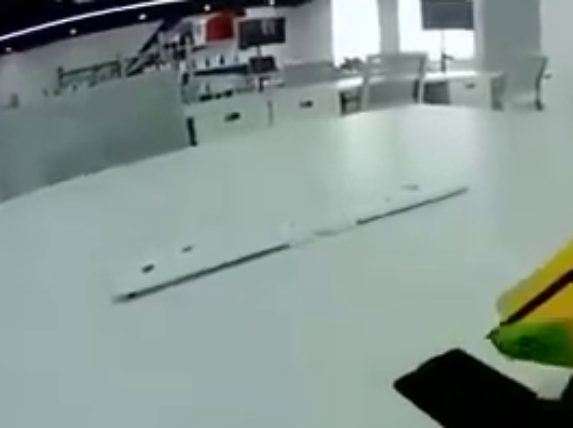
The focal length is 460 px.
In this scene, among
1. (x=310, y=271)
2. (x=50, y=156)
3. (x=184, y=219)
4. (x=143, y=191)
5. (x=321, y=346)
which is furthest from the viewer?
(x=50, y=156)

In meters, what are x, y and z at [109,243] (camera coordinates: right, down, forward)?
(-0.167, 0.025, 0.401)

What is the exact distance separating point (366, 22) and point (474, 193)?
6.548 m

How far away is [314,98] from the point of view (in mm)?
2421

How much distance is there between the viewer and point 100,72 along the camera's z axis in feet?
22.228

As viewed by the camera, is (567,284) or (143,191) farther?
(143,191)

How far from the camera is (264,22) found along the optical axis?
16.805 ft

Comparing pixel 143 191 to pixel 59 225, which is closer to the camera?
pixel 59 225

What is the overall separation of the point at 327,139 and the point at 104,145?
50.7cm

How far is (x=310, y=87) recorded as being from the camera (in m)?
2.666

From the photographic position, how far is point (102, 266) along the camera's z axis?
347 millimetres

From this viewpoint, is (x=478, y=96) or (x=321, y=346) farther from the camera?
(x=478, y=96)

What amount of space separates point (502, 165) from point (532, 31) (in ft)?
12.910

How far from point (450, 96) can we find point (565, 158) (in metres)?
2.492

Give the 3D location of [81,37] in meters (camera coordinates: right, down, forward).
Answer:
(-3.693, -2.880, 6.831)

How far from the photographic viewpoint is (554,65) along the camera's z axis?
3.555 m

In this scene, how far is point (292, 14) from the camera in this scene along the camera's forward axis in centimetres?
651.8

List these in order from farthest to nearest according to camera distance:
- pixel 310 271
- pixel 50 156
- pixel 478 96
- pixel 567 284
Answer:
1. pixel 478 96
2. pixel 50 156
3. pixel 310 271
4. pixel 567 284

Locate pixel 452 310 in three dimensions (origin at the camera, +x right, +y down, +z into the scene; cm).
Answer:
(7.9, 4.7, 20.7)

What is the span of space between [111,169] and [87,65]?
22.910ft

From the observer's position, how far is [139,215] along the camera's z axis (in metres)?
0.478

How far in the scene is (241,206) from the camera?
17.01 inches

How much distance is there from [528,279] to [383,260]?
141 mm
